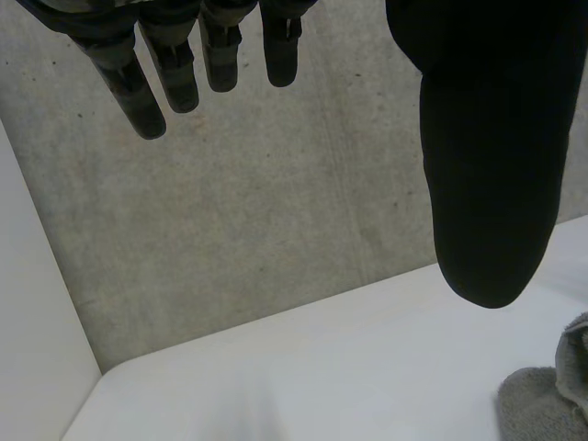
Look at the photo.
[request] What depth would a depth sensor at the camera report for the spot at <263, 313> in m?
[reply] 0.746 m
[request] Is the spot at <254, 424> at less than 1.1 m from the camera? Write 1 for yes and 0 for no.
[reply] 1
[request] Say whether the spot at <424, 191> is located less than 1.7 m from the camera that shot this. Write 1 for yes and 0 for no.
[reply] 1
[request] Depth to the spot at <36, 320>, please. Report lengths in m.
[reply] 0.560 m
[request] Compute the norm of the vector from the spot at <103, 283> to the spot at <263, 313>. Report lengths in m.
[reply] 0.315 m
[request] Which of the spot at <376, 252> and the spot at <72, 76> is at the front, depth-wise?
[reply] the spot at <72, 76>
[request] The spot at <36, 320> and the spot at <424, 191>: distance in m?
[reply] 0.747 m
